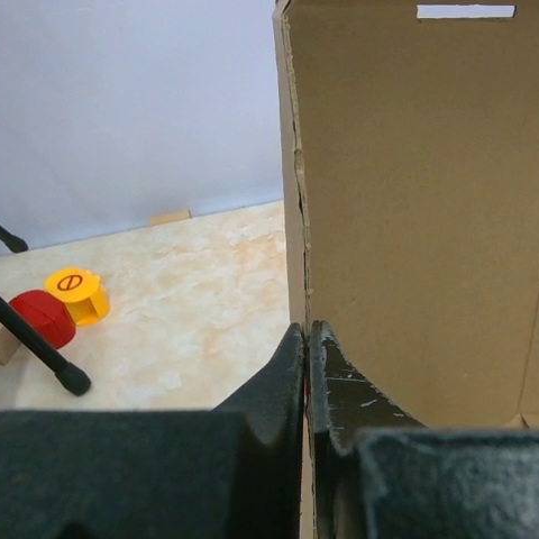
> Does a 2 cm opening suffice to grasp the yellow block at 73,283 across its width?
Nope.
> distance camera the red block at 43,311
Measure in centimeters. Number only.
43.4
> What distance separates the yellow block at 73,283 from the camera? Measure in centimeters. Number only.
46.3
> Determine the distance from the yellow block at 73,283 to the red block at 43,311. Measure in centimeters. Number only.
4.0
